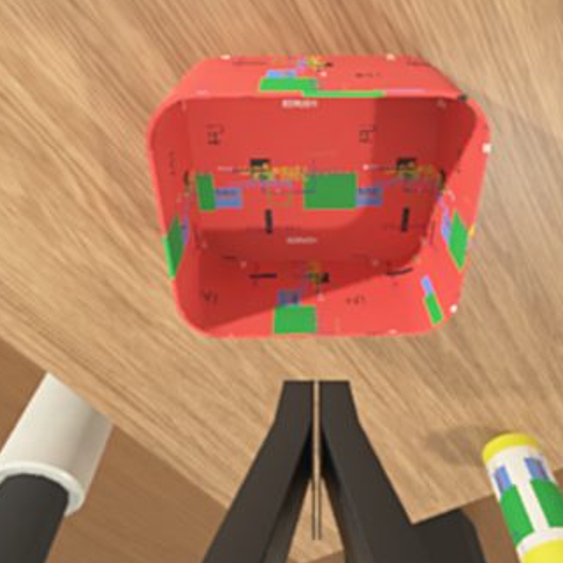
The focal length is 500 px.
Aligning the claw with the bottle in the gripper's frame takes 19 cm right and 27 cm down.
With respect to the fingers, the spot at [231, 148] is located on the left.
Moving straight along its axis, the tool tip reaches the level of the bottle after 13 cm.
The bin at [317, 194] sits 20 cm from the gripper's fingertips.
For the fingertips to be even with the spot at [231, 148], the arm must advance 20 cm.
